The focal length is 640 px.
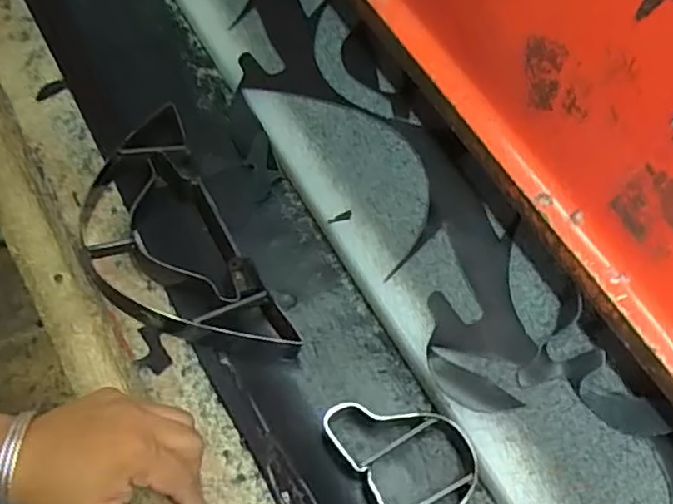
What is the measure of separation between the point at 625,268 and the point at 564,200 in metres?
0.068

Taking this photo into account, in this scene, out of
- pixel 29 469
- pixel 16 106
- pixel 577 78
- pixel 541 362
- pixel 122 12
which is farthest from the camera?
pixel 122 12

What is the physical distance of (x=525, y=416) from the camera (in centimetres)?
46.4

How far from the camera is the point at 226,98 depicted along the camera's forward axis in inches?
24.31

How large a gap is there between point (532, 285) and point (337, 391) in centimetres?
18.1

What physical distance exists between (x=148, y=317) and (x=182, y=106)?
0.233m

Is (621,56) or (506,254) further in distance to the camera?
(506,254)

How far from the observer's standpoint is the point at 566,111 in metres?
0.436

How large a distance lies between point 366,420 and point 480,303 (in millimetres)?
130

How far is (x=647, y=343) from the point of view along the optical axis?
430mm

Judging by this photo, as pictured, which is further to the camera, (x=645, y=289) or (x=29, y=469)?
(x=645, y=289)

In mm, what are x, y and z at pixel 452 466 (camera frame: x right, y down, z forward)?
(90, 167, 485)

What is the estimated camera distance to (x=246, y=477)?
0.459m

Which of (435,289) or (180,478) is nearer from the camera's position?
(180,478)

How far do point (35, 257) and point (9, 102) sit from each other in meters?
0.184

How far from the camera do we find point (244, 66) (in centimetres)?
60.1

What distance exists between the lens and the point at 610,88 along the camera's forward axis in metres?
0.391

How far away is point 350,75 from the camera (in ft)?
1.982

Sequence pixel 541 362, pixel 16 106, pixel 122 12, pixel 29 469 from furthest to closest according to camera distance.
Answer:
pixel 122 12
pixel 16 106
pixel 541 362
pixel 29 469

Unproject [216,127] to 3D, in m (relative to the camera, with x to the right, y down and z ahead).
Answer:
(-0.113, -0.117, 0.610)

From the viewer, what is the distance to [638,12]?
350 mm

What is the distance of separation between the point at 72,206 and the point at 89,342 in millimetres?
141

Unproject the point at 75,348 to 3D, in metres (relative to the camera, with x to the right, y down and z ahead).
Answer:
(-0.183, 0.068, 0.455)
